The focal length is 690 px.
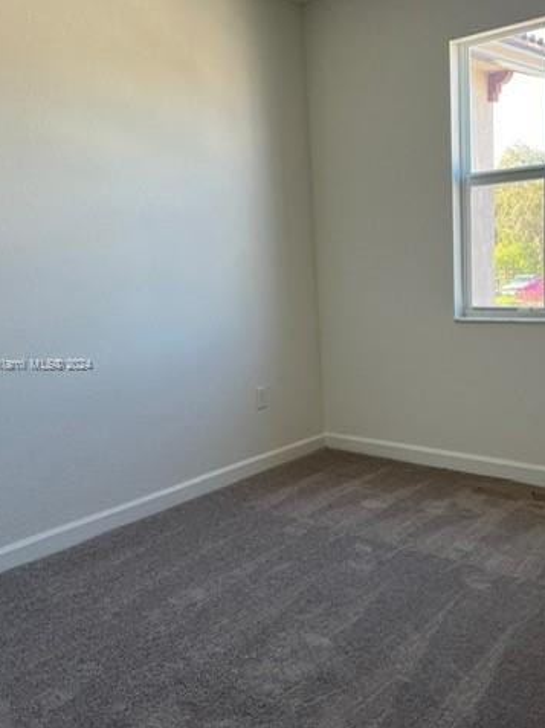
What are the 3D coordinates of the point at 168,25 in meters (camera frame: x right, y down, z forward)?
(-0.51, -1.66, 3.40)

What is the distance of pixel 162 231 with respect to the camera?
3.45 metres

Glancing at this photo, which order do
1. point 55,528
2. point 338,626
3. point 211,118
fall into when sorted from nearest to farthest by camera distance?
1. point 338,626
2. point 55,528
3. point 211,118

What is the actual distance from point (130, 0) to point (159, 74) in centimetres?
33

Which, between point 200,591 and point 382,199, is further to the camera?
point 382,199

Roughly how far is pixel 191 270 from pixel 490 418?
177 centimetres

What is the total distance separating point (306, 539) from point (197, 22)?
261 centimetres

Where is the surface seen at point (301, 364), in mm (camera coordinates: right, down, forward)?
(180, 0, 4287)

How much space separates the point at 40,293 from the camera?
301 centimetres

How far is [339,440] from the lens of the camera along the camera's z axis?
14.4 feet

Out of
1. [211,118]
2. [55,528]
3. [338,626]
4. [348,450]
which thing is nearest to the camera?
[338,626]

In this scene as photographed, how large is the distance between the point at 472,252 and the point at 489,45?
3.40 feet

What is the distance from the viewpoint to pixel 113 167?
3225 millimetres

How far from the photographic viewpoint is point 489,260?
3.64 meters

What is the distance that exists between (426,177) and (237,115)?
3.55ft

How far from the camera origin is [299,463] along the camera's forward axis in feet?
13.7

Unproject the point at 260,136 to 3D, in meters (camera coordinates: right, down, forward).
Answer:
(-0.07, -1.29, 3.92)

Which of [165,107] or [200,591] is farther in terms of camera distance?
[165,107]

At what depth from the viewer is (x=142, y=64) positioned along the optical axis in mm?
3310

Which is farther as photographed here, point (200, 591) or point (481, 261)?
point (481, 261)

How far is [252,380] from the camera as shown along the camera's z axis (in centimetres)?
398

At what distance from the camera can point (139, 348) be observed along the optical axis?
11.1ft

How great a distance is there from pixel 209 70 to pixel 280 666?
290cm
